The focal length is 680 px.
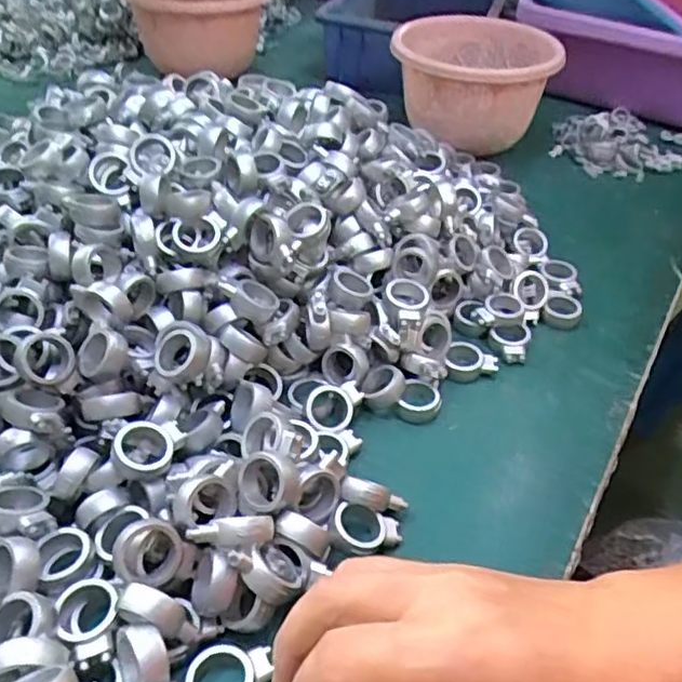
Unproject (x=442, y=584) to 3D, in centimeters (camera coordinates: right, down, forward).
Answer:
(3.5, 8.4, 23.3)

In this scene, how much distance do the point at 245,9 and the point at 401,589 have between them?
66.1 cm

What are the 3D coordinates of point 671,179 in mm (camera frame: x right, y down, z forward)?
(284, -138, 575)

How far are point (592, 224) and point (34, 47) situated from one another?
2.111 feet

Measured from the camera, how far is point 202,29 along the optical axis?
28.28 inches

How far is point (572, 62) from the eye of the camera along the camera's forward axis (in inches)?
26.42

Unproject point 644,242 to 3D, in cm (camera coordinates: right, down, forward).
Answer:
(23.7, -7.7, 52.2)

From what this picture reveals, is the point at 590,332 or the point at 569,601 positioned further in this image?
the point at 590,332

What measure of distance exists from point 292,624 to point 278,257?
20.2 cm

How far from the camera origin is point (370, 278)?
1.358 ft

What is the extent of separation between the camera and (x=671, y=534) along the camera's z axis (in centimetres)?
96.7

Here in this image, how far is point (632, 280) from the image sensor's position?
1.582ft

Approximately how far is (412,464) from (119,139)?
27.2 centimetres

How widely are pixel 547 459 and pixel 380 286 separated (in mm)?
146

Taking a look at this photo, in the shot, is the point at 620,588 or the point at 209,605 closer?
the point at 620,588

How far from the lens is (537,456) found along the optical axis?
1.186 ft

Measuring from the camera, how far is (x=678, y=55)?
1.931 ft

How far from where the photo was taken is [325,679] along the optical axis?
0.712 ft

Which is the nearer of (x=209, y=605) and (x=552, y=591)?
(x=552, y=591)

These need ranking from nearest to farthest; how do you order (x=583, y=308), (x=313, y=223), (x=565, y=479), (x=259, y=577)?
(x=259, y=577)
(x=565, y=479)
(x=313, y=223)
(x=583, y=308)

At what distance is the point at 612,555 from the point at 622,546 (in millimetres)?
22

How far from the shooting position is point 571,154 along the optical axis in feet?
2.023

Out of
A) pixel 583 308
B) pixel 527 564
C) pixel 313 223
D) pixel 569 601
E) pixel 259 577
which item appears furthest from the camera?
pixel 583 308
